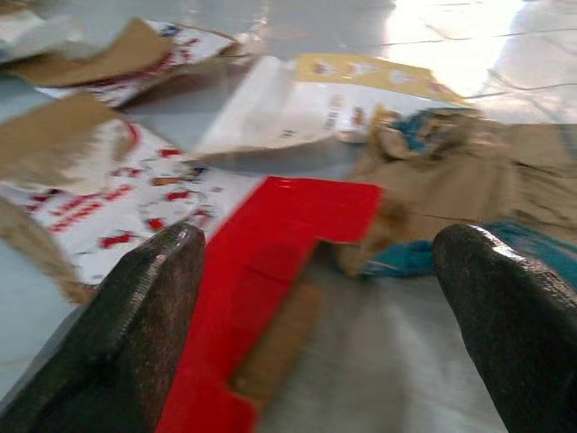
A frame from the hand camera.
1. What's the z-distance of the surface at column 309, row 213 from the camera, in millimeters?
130 millimeters
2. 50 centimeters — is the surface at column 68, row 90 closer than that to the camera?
yes
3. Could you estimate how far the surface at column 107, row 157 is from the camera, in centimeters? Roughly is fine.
17 centimeters
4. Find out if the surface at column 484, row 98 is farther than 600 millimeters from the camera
no
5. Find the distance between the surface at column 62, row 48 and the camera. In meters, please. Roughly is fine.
0.26 meters
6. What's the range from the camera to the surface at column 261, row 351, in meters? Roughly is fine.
0.10 meters
